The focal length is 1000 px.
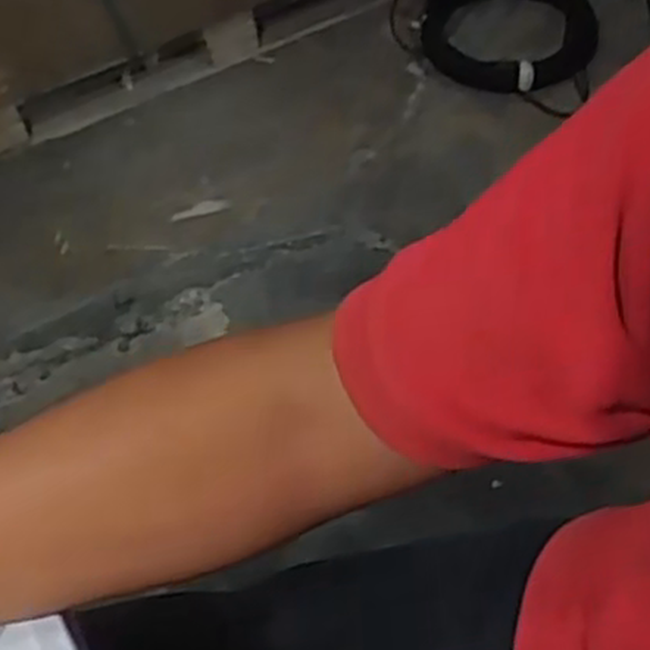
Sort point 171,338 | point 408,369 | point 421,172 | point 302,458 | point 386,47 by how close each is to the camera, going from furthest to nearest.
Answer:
point 386,47 → point 421,172 → point 171,338 → point 302,458 → point 408,369

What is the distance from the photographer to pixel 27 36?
1544 mm

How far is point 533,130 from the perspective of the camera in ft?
5.32

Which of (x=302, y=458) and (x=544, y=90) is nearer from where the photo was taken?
(x=302, y=458)

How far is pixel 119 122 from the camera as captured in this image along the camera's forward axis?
168.2 centimetres

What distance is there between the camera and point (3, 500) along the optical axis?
41.4 centimetres

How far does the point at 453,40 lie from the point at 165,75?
0.49m

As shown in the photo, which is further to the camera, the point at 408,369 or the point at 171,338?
the point at 171,338

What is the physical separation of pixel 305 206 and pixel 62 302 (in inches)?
16.25

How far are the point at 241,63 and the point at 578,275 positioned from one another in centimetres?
147.7

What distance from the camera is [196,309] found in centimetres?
145.1

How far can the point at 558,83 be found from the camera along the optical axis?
5.419 feet

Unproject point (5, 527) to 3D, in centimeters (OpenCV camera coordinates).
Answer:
(-13.1, 8.3, 41.2)

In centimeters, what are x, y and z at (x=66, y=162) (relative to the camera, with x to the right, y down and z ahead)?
(-42.6, -26.8, 164.7)

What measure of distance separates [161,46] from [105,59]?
10.0 centimetres

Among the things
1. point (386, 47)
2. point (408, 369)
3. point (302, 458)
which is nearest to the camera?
point (408, 369)

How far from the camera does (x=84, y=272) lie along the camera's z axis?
153.1cm

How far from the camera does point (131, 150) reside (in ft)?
5.43

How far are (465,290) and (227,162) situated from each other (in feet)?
4.28

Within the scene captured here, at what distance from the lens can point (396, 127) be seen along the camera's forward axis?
5.225 feet

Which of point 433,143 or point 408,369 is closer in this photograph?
point 408,369

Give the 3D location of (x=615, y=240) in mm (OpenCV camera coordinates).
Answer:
(93, -27, 321)

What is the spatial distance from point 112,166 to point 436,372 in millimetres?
1339
